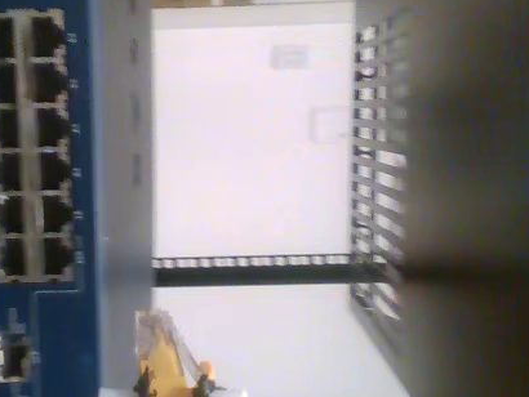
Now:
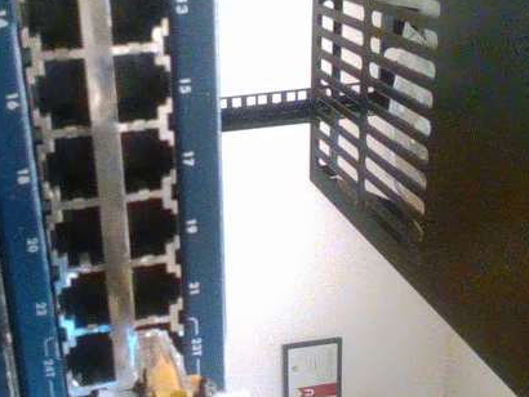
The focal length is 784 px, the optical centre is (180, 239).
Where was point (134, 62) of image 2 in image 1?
[46, 69]
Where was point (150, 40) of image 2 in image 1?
[54, 57]
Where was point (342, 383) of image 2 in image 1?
out of view
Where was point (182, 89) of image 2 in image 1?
[73, 86]
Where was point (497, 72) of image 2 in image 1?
[434, 181]
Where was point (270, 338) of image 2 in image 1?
out of view
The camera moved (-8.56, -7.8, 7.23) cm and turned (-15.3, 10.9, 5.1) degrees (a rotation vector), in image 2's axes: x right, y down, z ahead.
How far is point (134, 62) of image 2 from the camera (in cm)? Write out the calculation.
Match in image 1: (46, 69)
Lens distortion: small
With the camera's turn undone = (46, 69) rotated by (15.3, -10.9, -5.1) degrees = (-166, -165)
Shift in x = -166 - 134 = -300 px
Pixels from centre = -166 - 180 = -346 px
Depth = (focal length · move right - pixels from centre · move ahead) / shift = (784 · (-8.56) - (-346) · 7.23) / (-300) = (-6711.04 - (-2501.58)) / (-300) = -4209.46 / (-300) = 14.0 cm
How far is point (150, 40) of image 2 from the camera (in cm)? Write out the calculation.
Match in image 1: (54, 57)
Lens distortion: small
With the camera's turn undone = (54, 57) rotated by (15.3, -10.9, -5.1) degrees = (-159, -181)
Shift in x = -159 - 150 = -309 px
Pixels from centre = -159 - 180 = -339 px
Depth = (focal length · move right - pixels from centre · move ahead) / shift = (784 · (-8.56) - (-339) · 7.23) / (-309) = (-6711.04 - (-2450.97)) / (-309) = -4260.07 / (-309) = 13.8 cm
